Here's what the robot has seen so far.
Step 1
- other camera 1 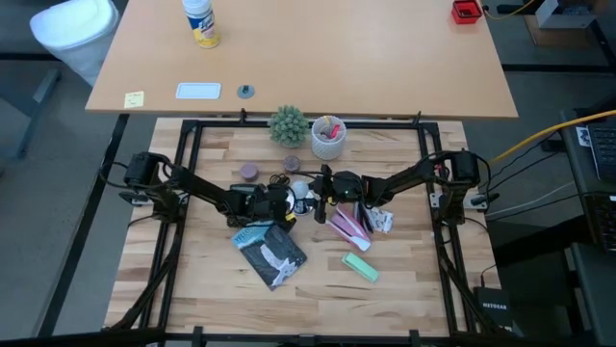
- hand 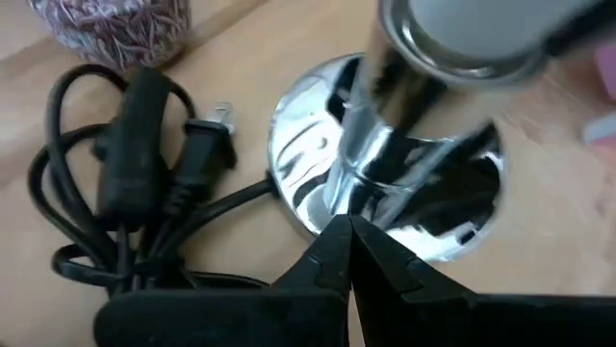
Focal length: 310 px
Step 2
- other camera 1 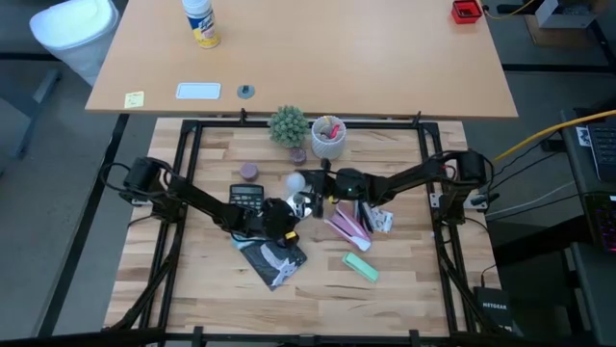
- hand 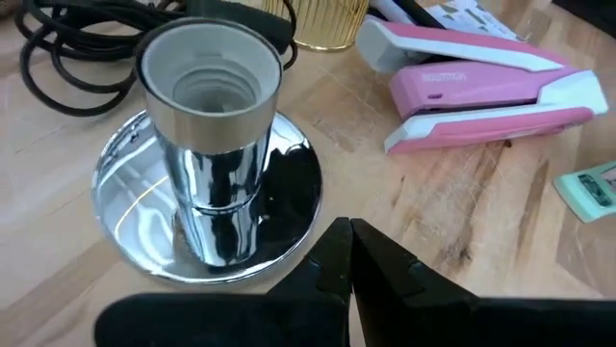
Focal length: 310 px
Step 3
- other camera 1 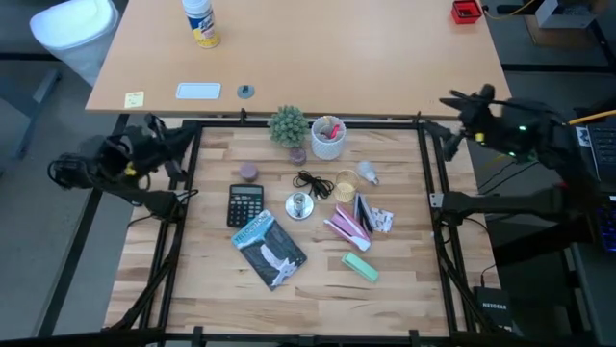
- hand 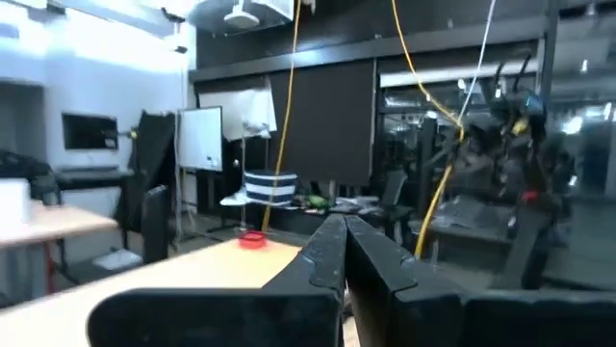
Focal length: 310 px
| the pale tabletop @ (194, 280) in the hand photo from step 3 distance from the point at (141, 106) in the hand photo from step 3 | 355.6cm |
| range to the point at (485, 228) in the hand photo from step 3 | 109.4cm |
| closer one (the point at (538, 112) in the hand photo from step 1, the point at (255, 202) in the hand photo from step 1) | the point at (255, 202) in the hand photo from step 1 |
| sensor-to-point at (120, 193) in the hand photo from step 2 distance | 13.6cm |
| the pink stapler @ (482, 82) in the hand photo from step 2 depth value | 19.5cm |
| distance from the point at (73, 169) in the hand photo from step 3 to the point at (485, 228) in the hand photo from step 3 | 350.8cm |
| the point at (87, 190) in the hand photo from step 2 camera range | 13.9cm |
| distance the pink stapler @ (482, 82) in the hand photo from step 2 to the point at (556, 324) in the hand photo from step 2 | 19.6cm |
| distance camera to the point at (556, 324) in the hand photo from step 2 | 3.4cm |
